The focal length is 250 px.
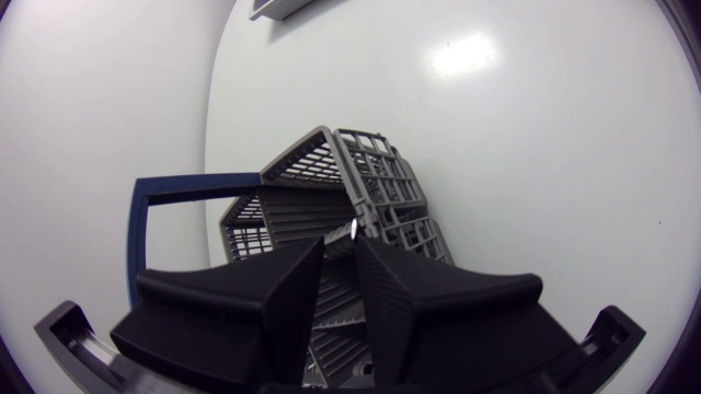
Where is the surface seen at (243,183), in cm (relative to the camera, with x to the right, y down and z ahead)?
(-6.4, 0.3, 15.7)

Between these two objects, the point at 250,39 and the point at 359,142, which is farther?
the point at 250,39

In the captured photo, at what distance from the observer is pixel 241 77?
44.3 cm

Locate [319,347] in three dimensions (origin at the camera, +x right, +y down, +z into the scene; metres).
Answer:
(-0.014, 0.116, 0.141)

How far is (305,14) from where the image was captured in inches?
13.36

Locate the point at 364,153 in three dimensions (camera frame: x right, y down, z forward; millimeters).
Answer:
(15, -15, 152)

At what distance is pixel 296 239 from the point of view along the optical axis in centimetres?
17.8

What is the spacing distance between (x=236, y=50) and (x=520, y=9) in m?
0.545

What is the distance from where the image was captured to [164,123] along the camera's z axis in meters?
0.463

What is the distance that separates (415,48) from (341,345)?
27.9 cm

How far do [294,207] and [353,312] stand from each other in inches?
3.57

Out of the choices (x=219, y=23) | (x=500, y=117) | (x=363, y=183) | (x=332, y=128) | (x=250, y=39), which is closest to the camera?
(x=363, y=183)

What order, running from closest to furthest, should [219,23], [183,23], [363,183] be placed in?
[363,183] → [183,23] → [219,23]

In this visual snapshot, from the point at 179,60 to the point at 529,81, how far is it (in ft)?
2.339

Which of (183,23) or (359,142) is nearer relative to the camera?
(359,142)

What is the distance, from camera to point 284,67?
355 millimetres

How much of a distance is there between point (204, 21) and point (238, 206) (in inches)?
27.48

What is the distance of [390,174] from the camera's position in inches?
6.48

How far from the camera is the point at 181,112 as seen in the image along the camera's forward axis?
0.500 metres

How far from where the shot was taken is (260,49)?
1.350 feet

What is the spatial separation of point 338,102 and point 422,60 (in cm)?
10.9

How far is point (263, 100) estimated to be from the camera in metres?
0.381

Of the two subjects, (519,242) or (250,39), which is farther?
(250,39)
